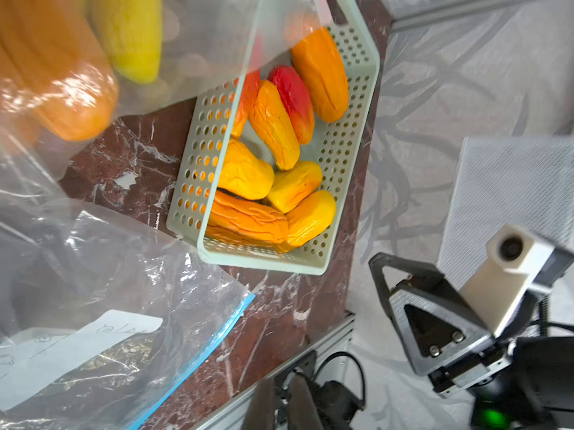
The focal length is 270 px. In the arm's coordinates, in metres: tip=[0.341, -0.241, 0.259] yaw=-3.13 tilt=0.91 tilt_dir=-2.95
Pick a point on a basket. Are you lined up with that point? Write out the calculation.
Basket: pixel (335, 144)
Going straight down, the gripper lands at: (66, 244)
Gap right in the picture ≈ 0.380 m
Gap up in the picture ≈ 0.077 m
Picture right, in the arm's axes = (cos(yaw), sin(yaw)) = (cos(-3.13), sin(-3.13)) = (-1.000, -0.012)
Picture up, in the arm's axes = (-sin(yaw), cos(yaw)) = (0.012, -1.000)
Move = gap right × picture right + gap up × picture up = 0.380 × (-1.000, -0.012) + 0.077 × (0.012, -1.000) = (-0.379, -0.082) m
New position = tip + move = (0.341, -0.241) + (-0.379, -0.082) = (-0.038, -0.323) m
Distance to move = √((-0.379)² + (-0.082)²) = 0.388 m
Lined up (within 0.02 m)? 0.388 ≥ 0.02, so no
